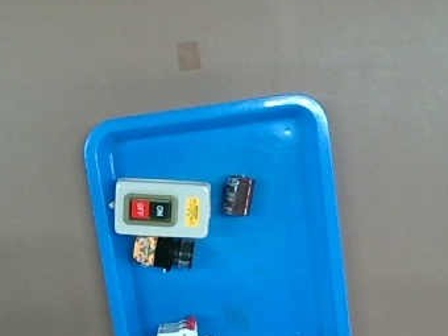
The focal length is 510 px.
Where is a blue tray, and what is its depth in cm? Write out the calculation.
Location: (262, 289)
Opposite edges: (104, 269), (339, 235)
Apparent size = √((339 − 104)² + (269 − 235)²) = 237 px
Actual size ≈ 25.9 cm
Distance from the camera = focal length × actual size ÷ apparent size = 510 × 25.9 ÷ 237 = 55.7 cm
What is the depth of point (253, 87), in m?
0.56
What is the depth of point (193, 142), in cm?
56.8
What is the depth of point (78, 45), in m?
0.55
